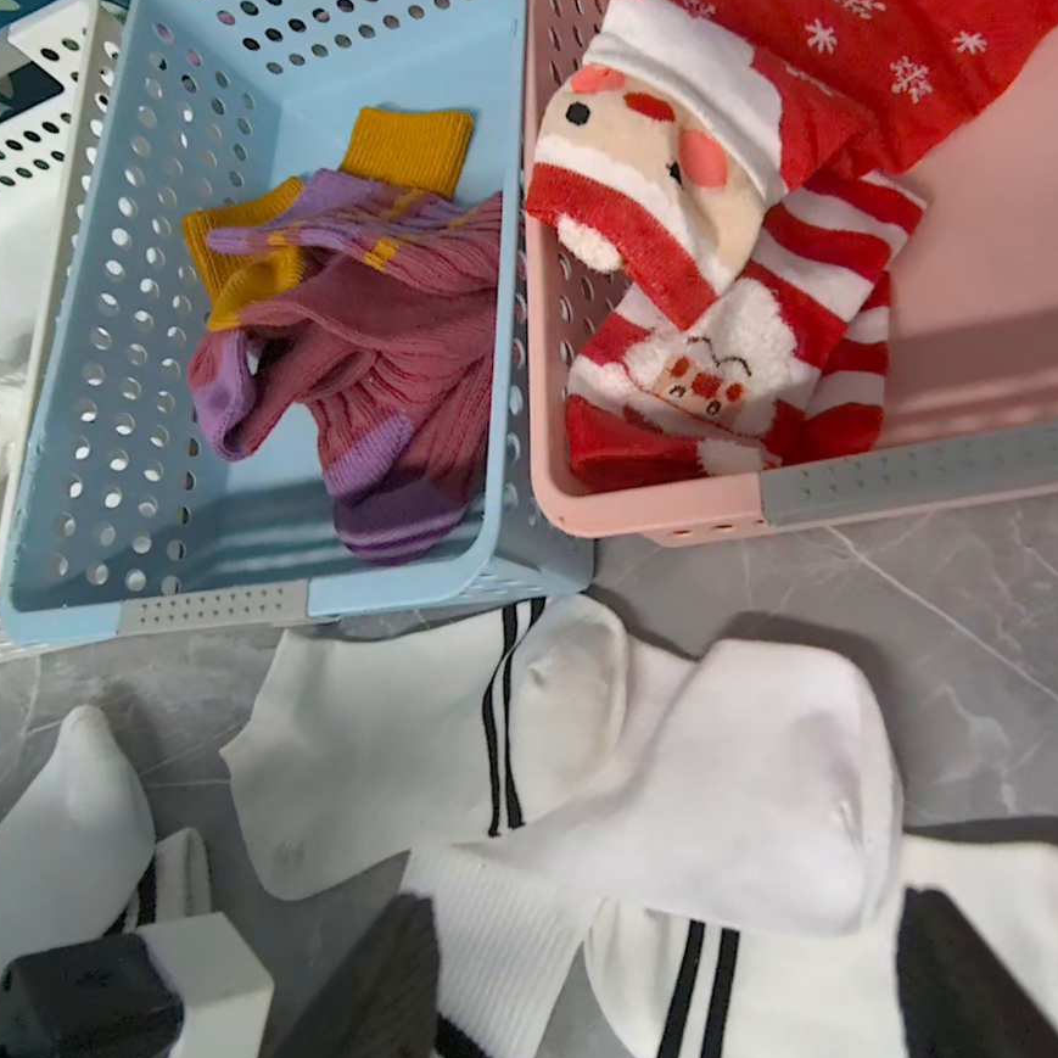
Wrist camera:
Measured across, the white sock at column 414, row 740 comes to 8 centimetres.
The picture puts the white sock at column 414, row 740 at a depth of 31 centimetres.
